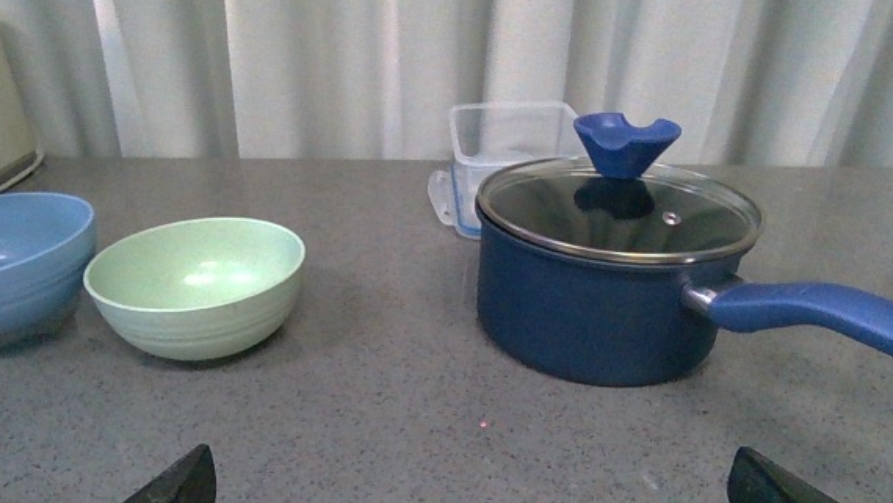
[request] To slide the long blue handle near column 748, row 307 toward the centre of the photo, which side of it should you push on, left or right?
[reply] right
[request] When listing objects in order starting from the image's right edge, does the long blue handle near column 748, row 307 come before or after the gripper?
[reply] before
